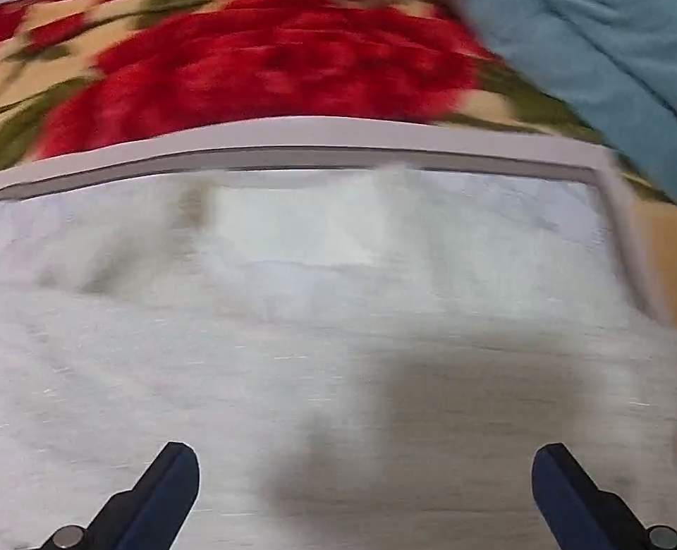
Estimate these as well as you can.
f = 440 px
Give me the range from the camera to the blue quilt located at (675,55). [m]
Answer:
about 0.26 m
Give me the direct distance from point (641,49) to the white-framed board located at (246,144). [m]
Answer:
about 0.37 m
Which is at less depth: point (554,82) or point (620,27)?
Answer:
point (620,27)
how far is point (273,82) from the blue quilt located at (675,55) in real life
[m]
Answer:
about 0.37 m
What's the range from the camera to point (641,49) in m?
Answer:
about 0.29 m
